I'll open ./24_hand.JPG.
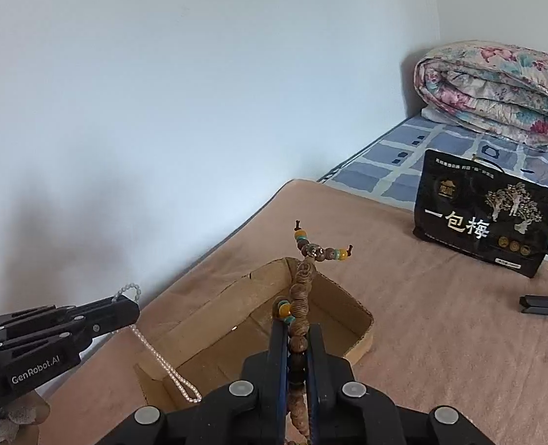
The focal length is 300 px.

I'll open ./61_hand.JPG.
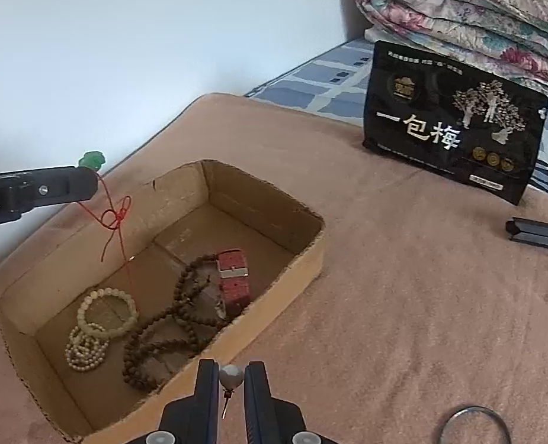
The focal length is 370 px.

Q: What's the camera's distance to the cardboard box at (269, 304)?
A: 270 millimeters
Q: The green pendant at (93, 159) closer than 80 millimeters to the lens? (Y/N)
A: N
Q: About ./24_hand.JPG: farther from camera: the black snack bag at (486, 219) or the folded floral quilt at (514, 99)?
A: The folded floral quilt
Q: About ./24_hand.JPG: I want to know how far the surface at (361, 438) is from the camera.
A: 57 millimeters
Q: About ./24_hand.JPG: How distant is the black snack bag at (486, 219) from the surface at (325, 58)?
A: 506 millimeters
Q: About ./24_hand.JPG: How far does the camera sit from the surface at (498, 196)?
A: 358 millimeters
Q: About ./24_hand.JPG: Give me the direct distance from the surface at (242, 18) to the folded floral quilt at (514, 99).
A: 860 millimeters
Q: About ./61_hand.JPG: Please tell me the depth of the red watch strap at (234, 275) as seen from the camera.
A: 255 millimeters
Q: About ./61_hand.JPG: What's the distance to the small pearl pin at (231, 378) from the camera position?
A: 121 millimeters
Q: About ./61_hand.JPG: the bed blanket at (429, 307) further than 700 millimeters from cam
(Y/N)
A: N
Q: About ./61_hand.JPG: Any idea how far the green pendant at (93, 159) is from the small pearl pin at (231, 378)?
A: 154 millimeters
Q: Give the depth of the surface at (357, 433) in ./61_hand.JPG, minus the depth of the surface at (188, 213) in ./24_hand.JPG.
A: -298 millimeters
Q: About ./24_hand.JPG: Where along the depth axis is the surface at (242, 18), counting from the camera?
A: 457 millimeters
